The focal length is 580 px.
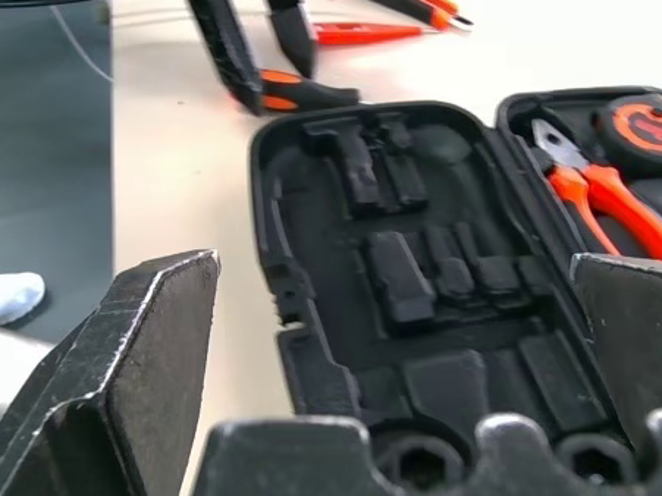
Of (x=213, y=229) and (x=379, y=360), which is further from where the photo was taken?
(x=213, y=229)

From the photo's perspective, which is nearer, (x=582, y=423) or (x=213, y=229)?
(x=582, y=423)

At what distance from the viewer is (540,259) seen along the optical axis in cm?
28.0

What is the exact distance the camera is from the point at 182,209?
31.6cm

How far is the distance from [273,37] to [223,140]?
0.374ft

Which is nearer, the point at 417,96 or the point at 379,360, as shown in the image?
the point at 379,360

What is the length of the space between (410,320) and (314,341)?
45 mm

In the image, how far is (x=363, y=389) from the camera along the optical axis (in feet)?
0.792

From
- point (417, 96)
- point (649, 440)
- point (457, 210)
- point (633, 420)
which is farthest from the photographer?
point (417, 96)

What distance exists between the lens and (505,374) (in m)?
0.252

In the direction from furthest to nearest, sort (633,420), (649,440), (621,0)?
(621,0), (633,420), (649,440)

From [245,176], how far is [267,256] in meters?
0.077

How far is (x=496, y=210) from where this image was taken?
0.302m

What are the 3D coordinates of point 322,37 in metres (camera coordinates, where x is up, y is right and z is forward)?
(0.148, -0.006, 0.413)

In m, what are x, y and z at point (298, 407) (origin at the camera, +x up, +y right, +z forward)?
(-0.063, -0.012, 0.230)

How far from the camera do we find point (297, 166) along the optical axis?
0.325 metres

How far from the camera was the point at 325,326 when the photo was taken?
26.3cm

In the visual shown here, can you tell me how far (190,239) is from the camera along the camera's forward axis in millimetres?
302

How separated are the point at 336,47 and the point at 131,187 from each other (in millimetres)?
182

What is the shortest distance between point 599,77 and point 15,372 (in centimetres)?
43.7

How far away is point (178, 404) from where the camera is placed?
0.077m

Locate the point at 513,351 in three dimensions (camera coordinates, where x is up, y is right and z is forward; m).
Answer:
(-0.047, 0.083, 0.260)

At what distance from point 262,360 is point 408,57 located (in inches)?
10.05
